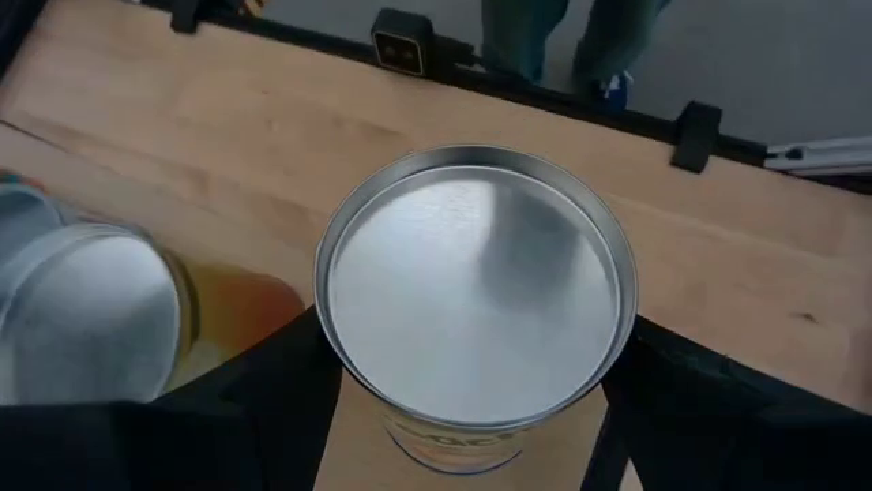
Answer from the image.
what depth is the lid at
Reply in plain English. Depth: 9.7 centimetres.
The lid less wide than 3.3 centimetres? Nope
Distance of the can from the lens? Reply in plain English. Somewhere near 13.7 centimetres.
